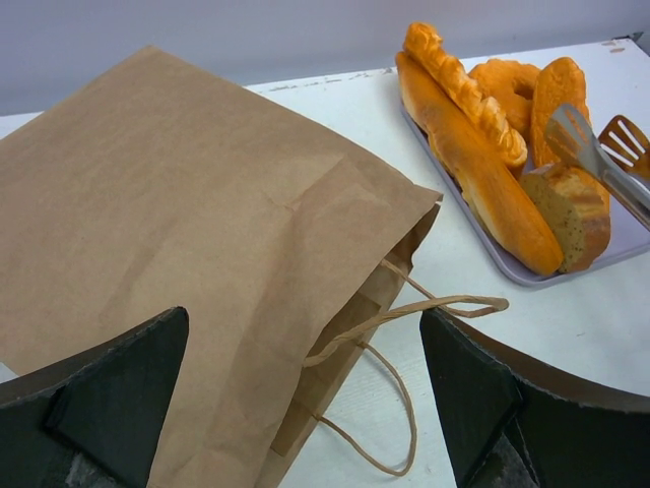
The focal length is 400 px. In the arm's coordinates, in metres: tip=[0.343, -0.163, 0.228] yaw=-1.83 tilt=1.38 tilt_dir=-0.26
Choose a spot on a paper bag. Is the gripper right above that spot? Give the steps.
Paper bag: at (182, 212)
Where the gripper would land: (308, 365)
Error right in the image ≈ -0.088 m
Error up in the image ≈ 0.102 m
Image right, in the arm's axes = (cos(yaw), sin(yaw)) = (cos(-1.83), sin(-1.83)) = (-0.256, -0.967)
Image up, in the arm's axes = (-sin(yaw), cos(yaw)) = (0.967, -0.256)
Move = error right · image right + error up · image up = -0.088 · (-0.256, -0.967) + 0.102 · (0.967, -0.256) = (0.121, 0.059) m
Target = tip + move = (0.343, -0.163) + (0.121, 0.059) = (0.464, -0.104) m
Length of the move = √(0.121² + 0.059²) = 0.135 m
Lined up (within 0.02 m)? 0.135 ≥ 0.02, so no
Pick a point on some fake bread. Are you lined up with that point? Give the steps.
Fake bread: at (477, 173)
Where the gripper would land: (308, 365)
Error right in the image ≈ 0.171 m
Error up in the image ≈ 0.222 m
Image right, in the arm's axes = (cos(yaw), sin(yaw)) = (cos(-1.83), sin(-1.83)) = (-0.256, -0.967)
Image up, in the arm's axes = (-sin(yaw), cos(yaw)) = (0.967, -0.256)
Move = error right · image right + error up · image up = 0.171 · (-0.256, -0.967) + 0.222 · (0.967, -0.256) = (0.171, -0.222) m
Target = tip + move = (0.343, -0.163) + (0.171, -0.222) = (0.514, -0.385) m
Length of the move = √(0.171² + (-0.222)²) = 0.280 m
Lined up (within 0.02 m)? 0.280 ≥ 0.02, so no
